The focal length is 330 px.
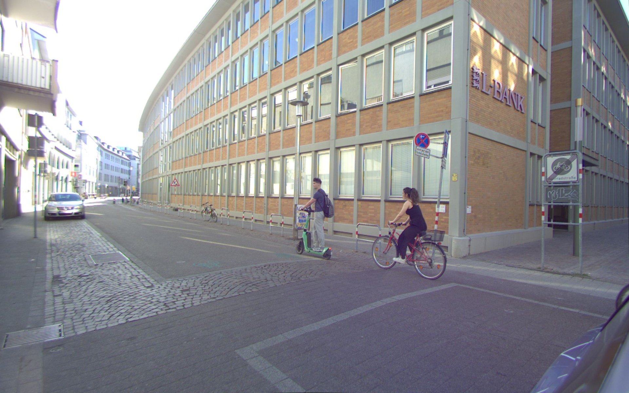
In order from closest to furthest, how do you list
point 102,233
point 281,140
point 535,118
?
point 102,233 < point 535,118 < point 281,140

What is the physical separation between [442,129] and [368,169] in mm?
3039

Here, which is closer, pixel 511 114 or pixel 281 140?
pixel 511 114

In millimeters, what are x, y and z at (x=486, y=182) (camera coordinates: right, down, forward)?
(5525, -306, 10182)

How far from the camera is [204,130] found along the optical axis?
25.1 meters

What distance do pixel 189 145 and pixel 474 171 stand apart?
24.3 meters

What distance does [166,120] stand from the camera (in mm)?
35456

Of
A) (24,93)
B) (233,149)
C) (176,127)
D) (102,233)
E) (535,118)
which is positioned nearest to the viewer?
(24,93)

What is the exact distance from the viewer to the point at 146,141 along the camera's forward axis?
5264 centimetres

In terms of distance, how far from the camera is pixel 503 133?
35.3 feet

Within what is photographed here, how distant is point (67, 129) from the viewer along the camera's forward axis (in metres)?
56.8

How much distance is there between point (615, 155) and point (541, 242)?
61.4 ft

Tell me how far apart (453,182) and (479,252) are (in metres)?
2.08

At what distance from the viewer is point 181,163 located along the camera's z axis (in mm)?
29977

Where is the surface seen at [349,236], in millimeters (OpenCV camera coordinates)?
(1491, 1592, 12274)

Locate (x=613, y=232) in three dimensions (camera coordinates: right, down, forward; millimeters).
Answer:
(15426, 1927, 16555)

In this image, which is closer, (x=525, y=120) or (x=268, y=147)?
(x=525, y=120)

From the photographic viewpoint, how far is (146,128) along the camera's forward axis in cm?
5266

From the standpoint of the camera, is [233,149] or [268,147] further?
[233,149]

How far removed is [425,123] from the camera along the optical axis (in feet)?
32.7

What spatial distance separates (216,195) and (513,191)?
58.2 feet

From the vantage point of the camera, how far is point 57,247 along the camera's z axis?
28.7 feet

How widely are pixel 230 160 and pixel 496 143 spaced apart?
49.5 ft
